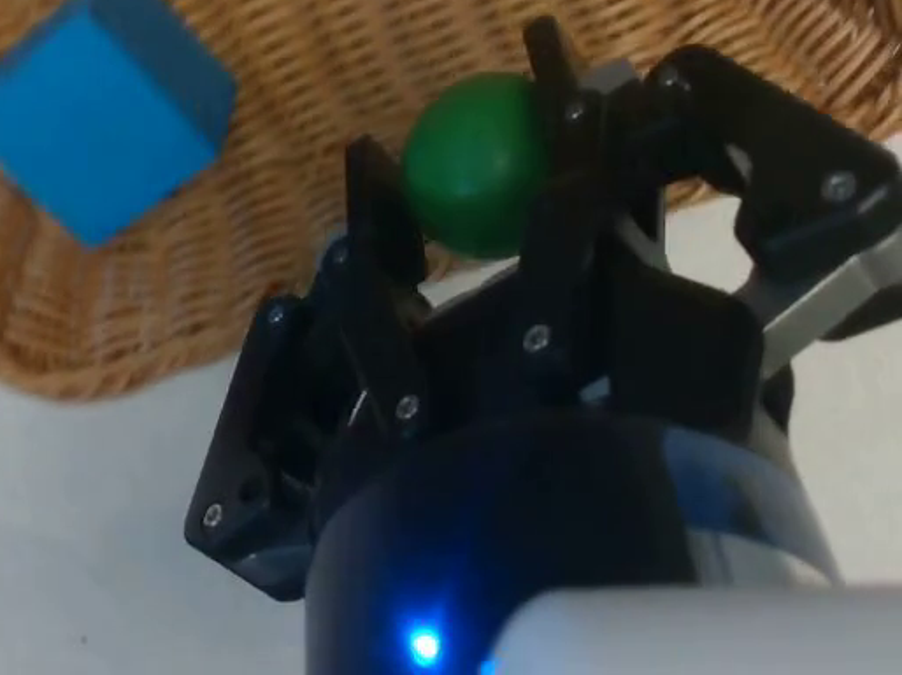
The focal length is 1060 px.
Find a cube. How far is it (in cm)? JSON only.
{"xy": [99, 99], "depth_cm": 27.7}
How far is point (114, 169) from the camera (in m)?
0.288
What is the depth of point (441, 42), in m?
0.325
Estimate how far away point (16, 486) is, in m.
0.436
